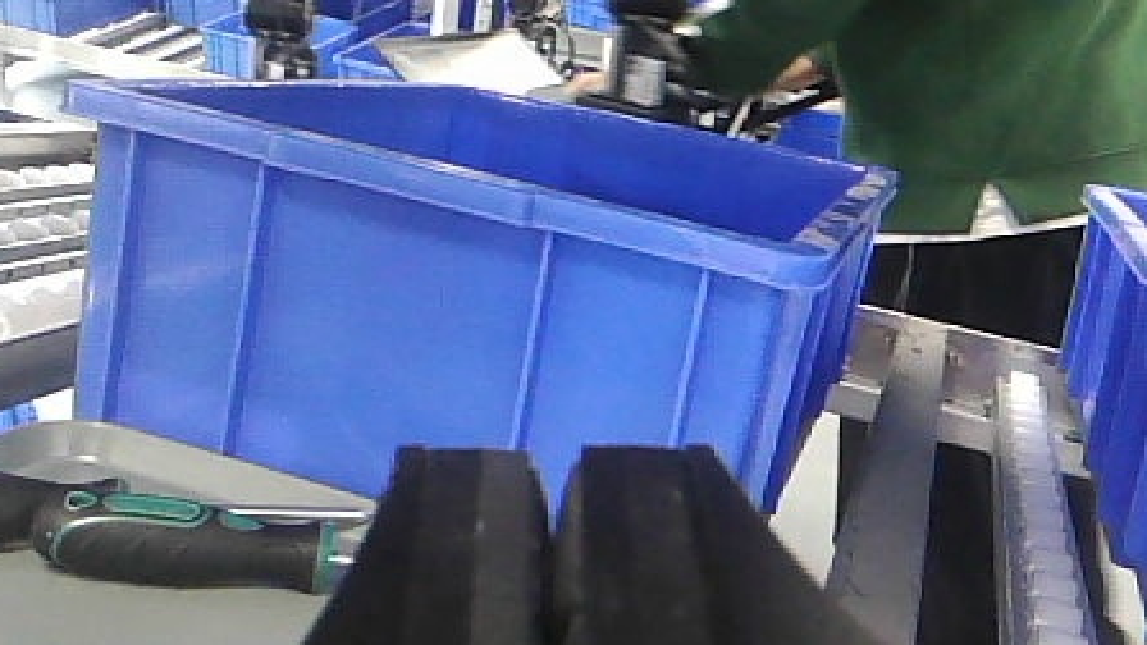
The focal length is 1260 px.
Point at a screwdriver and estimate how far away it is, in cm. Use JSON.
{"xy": [126, 538], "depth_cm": 46.3}
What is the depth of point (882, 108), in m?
1.320
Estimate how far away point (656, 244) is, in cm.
48.7
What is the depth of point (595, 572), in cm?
9.6
